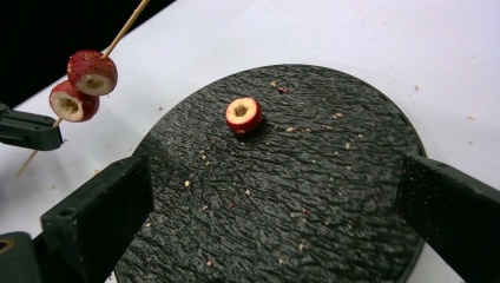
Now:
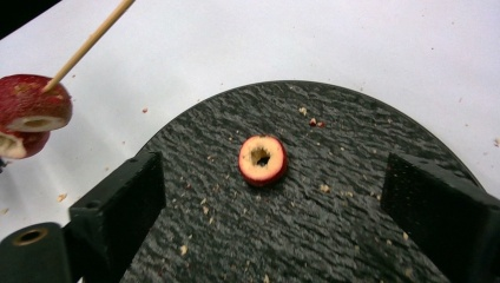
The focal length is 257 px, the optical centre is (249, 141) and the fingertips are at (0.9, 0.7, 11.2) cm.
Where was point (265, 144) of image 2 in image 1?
[244, 102]
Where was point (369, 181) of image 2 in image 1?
[322, 119]
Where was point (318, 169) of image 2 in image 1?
[286, 119]
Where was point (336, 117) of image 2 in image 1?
[297, 84]
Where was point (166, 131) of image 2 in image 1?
[175, 109]
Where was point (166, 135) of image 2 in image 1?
[175, 112]
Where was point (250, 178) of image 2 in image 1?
[234, 124]
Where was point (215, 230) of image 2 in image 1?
[210, 169]
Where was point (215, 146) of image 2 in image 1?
[210, 115]
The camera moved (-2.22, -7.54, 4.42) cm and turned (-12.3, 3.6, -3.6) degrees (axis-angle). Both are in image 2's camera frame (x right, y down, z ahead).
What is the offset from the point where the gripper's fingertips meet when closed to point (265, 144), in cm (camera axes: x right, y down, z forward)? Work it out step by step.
Match in image 1: (244, 102)
Lens distortion: small
With the camera's turn undone = (244, 102) rotated by (12.3, -3.6, 3.6) degrees = (231, 42)
Shift in y = 42 − 144 = -102 px
Pixels from centre = 42 − 141 = -99 px
Depth = (focal length × move down − pixels from centre × move ahead) ÷ shift = (257 × (-7.54) − (-99) × 4.42) ÷ (-102) = (-1937.78 − (-437.58)) ÷ (-102) = -1500.2 ÷ (-102) = 14.7 cm
Right of the camera = (x − centre x) × depth ÷ focal length = (265 − 249) × 14.7 ÷ 257 = 0.9 cm
Down from the camera = (y − centre y) × depth ÷ focal length = (144 − 141) × 14.7 ÷ 257 = 0.2 cm
From the fingertips = (right, down, depth) − fingertips = (0.9, 0.2, 14.7) − (0.9, 0.7, 11.2) = (0.0, -0.5, 3.5) cm
Between the fingers? no
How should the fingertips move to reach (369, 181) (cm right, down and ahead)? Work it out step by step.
Match in image 1: (322, 119)
Lens distortion: small
With the camera's turn undone = (322, 119) rotated by (12.3, -3.6, 3.6) degrees = (310, 67)
Shift in y = 67 − 181 = -114 px
Pixels from centre = 67 − 141 = -74 px
Depth = (focal length × move down − pixels from centre × move ahead) ÷ shift = (257 × (-7.54) − (-74) × 4.42) ÷ (-114) = (-1937.78 − (-327.08)) ÷ (-114) = -1610.7 ÷ (-114) = 14.1 cm
Right of the camera = (x − centre x) × depth ÷ focal length = (369 − 249) × 14.1 ÷ 257 = 6.6 cm
Down from the camera = (y − centre y) × depth ÷ focal length = (181 − 141) × 14.1 ÷ 257 = 2.2 cm
From the fingertips = (right, down, depth) − fingertips = (6.6, 2.2, 14.1) − (0.9, 0.7, 11.2) = (5.7, 1.5, 2.9) cm
Between the fingers? no
